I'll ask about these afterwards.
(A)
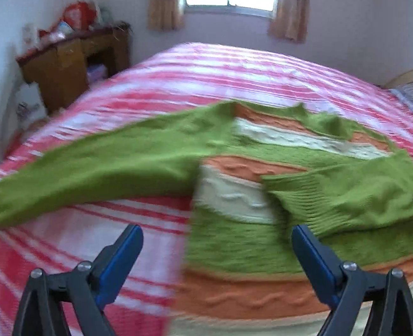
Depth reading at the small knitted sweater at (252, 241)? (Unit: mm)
135 mm
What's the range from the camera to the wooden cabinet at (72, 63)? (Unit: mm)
1017 mm
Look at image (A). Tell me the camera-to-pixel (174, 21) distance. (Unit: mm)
1462 mm
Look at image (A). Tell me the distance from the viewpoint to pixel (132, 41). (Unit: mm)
1673 mm
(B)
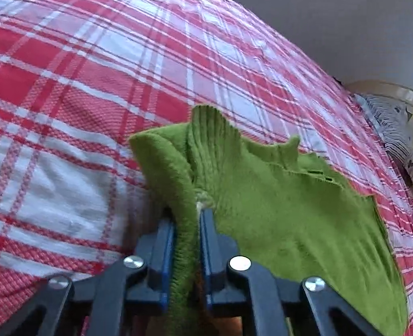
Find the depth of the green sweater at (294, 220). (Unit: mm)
196 mm
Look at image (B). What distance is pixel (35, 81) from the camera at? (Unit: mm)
126 mm
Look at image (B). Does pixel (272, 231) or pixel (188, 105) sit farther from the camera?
Pixel (188, 105)
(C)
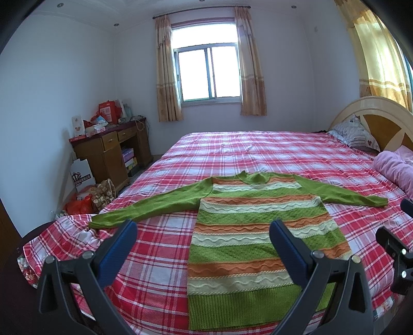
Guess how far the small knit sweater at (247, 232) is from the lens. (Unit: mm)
280 mm
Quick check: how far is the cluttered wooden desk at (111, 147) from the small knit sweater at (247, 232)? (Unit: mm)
1706 mm
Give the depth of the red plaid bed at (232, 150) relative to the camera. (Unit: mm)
930 mm
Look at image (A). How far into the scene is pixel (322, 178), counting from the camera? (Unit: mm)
168 mm
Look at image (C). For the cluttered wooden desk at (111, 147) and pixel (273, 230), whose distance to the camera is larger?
The cluttered wooden desk at (111, 147)
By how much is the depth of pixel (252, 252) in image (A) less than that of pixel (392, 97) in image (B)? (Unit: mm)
1154 mm
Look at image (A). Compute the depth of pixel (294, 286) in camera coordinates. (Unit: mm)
106 mm
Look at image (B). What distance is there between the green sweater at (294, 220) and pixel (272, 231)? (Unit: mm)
37 mm
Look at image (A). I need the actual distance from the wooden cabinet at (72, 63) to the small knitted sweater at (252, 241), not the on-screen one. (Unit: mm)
1588 mm
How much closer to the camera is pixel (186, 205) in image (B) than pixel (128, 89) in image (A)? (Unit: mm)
241 mm
